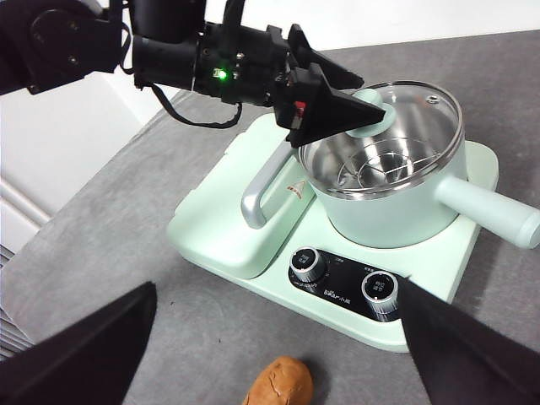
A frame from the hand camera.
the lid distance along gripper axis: 25.3 centimetres
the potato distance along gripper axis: 16.2 centimetres
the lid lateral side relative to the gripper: right
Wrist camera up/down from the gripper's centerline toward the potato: down
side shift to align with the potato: right: 0.6 centimetres
